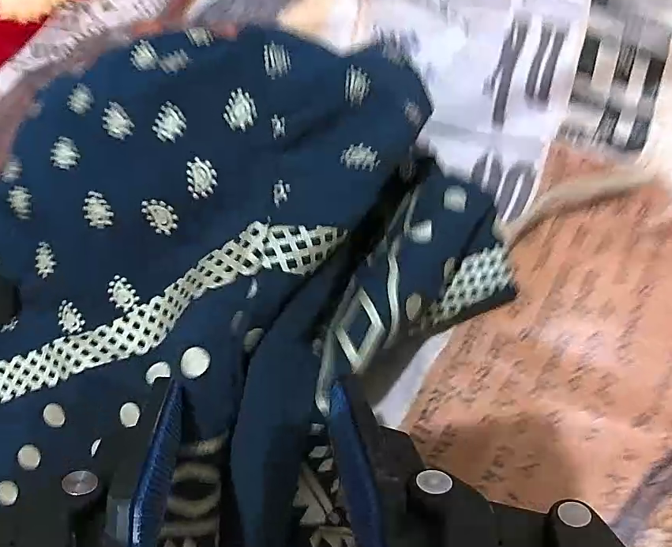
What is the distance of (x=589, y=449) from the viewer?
13.9 cm

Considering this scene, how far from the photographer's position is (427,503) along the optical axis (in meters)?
0.073

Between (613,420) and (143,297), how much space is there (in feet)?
0.525

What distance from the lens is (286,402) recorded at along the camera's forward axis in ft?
0.404

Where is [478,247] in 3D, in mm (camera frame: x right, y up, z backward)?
(51, 9, -167)

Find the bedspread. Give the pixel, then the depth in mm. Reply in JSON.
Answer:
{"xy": [645, 283], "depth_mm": 156}

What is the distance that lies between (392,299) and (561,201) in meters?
0.096

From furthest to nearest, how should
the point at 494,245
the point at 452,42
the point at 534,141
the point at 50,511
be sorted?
the point at 452,42
the point at 534,141
the point at 494,245
the point at 50,511

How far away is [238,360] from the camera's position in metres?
0.124

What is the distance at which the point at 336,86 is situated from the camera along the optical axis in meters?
0.147

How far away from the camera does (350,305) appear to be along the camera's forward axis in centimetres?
14.0

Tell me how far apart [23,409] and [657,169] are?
0.256 m

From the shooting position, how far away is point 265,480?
113 millimetres

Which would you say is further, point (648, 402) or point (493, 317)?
point (493, 317)

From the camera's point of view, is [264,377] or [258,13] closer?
[264,377]

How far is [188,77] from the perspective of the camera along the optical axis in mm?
140

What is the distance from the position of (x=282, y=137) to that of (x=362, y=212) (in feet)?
0.108

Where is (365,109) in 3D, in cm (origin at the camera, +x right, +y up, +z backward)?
(1.1, 5.2, -15.1)
